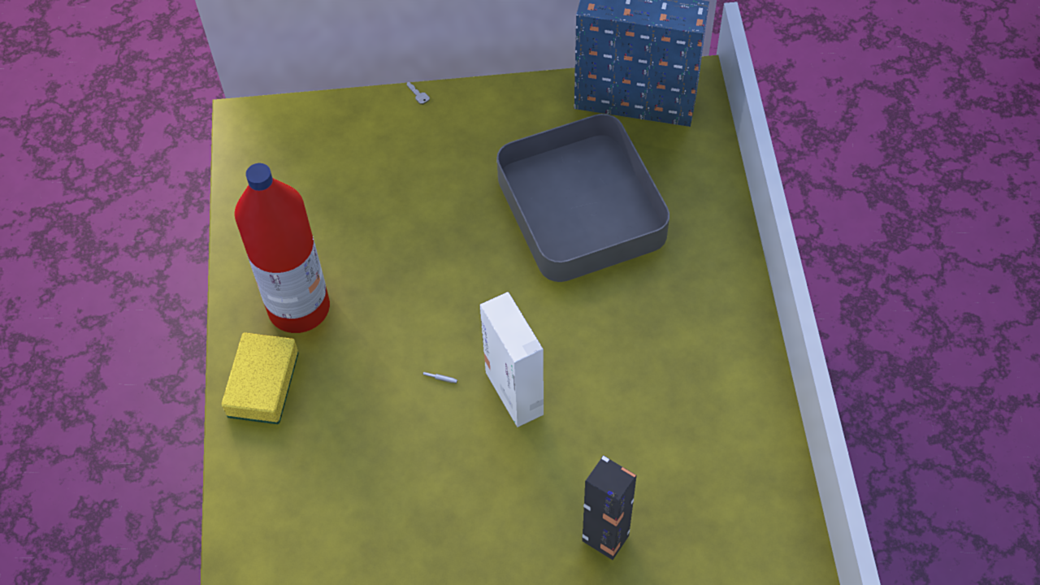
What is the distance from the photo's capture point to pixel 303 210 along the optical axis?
1726 mm

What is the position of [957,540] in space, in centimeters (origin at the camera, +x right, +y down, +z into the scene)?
(80.8, 45.9, 254.2)

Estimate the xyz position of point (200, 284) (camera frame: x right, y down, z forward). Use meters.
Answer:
(-0.667, -0.016, 2.870)

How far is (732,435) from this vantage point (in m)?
1.81

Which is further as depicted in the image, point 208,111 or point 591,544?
point 208,111

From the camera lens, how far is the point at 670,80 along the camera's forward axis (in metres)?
2.00

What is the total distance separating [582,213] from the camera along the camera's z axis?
199.6 centimetres

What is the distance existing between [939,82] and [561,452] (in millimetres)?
1733

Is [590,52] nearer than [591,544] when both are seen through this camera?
No

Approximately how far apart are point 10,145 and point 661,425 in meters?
1.89

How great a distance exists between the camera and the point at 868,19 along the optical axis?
126.78 inches

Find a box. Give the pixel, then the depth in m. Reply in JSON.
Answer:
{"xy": [639, 58], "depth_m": 1.973}

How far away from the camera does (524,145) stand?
2022mm

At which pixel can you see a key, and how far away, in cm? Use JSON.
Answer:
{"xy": [419, 96], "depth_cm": 211.6}

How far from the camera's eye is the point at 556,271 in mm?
1917

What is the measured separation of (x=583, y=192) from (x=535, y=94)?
201mm

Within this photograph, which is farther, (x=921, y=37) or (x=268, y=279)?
(x=921, y=37)

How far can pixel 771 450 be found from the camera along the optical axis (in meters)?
1.80

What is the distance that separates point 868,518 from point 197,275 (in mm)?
1440
